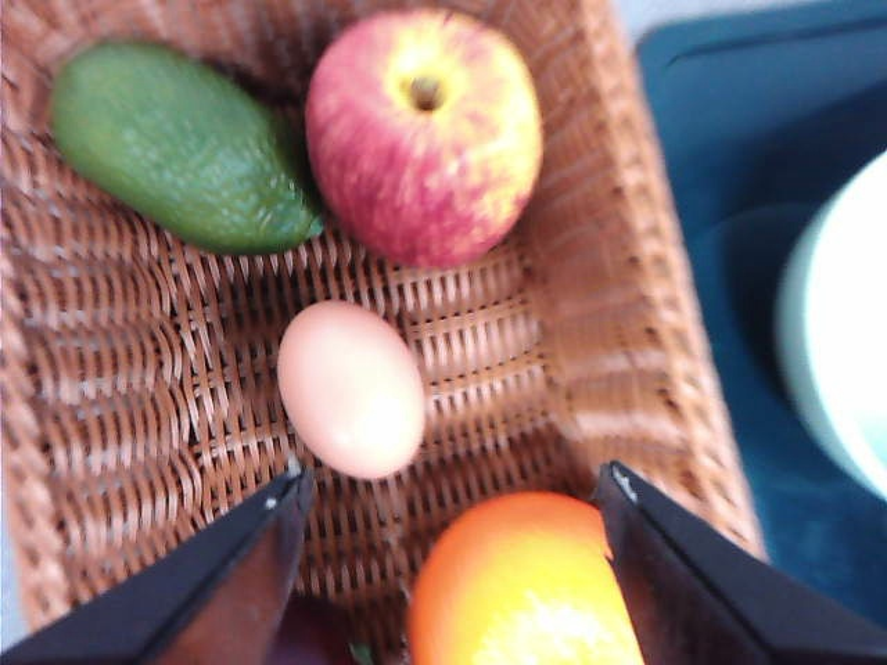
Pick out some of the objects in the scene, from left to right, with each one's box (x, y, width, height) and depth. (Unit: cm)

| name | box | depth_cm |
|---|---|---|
| brown wicker basket | [0, 0, 762, 662] | 20.4 |
| green avocado | [51, 43, 272, 211] | 17.7 |
| dark purple fruit | [266, 596, 94, 69] | 18.1 |
| brown egg | [277, 301, 147, 178] | 18.9 |
| red yellow apple | [306, 8, 236, 259] | 16.5 |
| orange fruit | [407, 492, 236, 173] | 17.2 |
| dark blue tray | [639, 0, 248, 626] | 25.8 |

